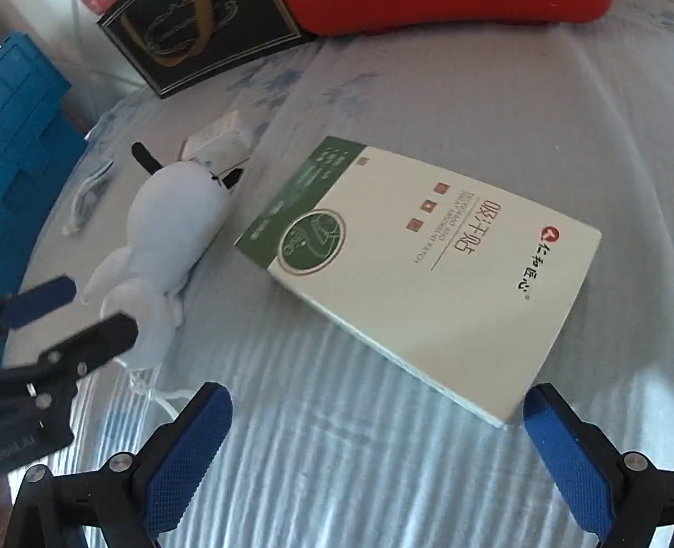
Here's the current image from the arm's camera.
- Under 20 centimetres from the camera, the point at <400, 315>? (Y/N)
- Y.
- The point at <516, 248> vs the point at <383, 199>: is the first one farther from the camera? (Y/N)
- N.
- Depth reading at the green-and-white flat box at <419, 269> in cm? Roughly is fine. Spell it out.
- Twelve centimetres.
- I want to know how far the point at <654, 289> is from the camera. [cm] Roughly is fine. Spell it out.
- Eleven centimetres.
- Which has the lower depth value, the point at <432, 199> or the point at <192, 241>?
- The point at <432, 199>.
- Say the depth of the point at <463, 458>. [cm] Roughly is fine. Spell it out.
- Twelve centimetres.
